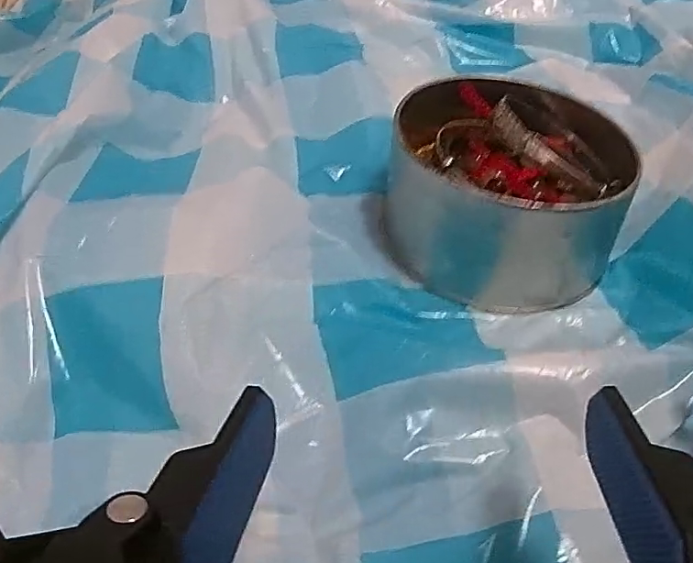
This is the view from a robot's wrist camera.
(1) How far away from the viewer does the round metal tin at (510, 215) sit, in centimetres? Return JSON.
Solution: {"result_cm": 17.2}
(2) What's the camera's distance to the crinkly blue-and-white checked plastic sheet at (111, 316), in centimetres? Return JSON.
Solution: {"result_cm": 19.0}
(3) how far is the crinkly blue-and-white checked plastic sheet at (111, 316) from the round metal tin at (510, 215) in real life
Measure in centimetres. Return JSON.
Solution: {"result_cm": 14.1}
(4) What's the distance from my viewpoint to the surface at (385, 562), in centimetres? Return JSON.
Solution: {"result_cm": 14.5}
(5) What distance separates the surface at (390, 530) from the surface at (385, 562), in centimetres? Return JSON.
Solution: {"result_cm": 1.1}
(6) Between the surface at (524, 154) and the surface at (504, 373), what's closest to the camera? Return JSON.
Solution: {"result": "surface at (504, 373)"}
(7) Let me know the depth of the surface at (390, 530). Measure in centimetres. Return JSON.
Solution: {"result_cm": 15.3}
